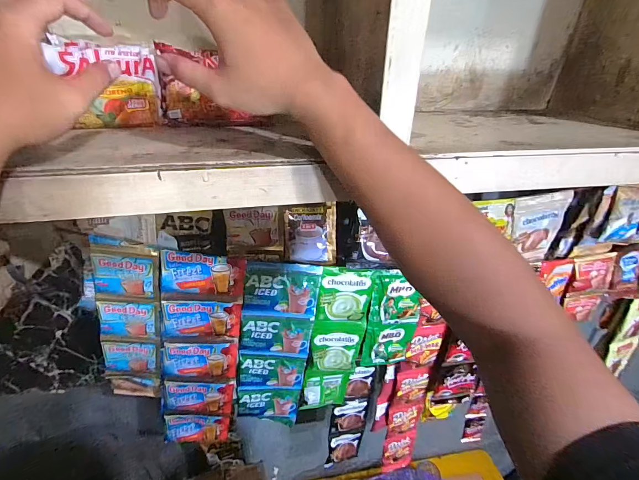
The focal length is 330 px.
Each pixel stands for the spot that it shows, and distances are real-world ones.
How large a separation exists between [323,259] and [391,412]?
1.525 feet

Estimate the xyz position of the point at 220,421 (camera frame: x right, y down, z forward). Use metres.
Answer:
(-0.188, 0.345, 0.630)

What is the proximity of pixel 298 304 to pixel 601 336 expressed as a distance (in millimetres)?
708

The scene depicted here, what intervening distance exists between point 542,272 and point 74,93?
2.344 feet

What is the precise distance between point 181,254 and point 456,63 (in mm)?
510

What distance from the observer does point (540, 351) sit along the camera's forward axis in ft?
0.73

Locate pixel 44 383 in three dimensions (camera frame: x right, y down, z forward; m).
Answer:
(-0.598, 0.312, 0.719)

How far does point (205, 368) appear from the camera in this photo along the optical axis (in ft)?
1.83

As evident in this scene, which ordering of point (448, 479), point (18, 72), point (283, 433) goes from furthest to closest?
point (448, 479) > point (283, 433) > point (18, 72)

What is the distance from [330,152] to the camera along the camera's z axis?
264 mm

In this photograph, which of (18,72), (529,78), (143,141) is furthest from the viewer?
(529,78)

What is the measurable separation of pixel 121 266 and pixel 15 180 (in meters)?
0.22

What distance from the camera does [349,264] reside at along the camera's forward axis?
0.51 meters

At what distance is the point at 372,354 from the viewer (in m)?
0.61

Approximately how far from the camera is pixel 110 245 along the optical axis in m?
0.44

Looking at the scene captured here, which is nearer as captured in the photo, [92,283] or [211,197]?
[211,197]

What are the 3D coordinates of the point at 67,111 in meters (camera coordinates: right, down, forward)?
(-0.192, -0.097, 0.251)

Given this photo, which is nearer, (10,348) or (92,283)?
(92,283)

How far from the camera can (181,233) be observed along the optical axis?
48.1cm

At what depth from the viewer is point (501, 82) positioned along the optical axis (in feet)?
1.79

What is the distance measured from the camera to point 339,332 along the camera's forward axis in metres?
0.58

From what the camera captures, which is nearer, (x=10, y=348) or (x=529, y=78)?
(x=529, y=78)

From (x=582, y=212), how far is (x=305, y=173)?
0.53m
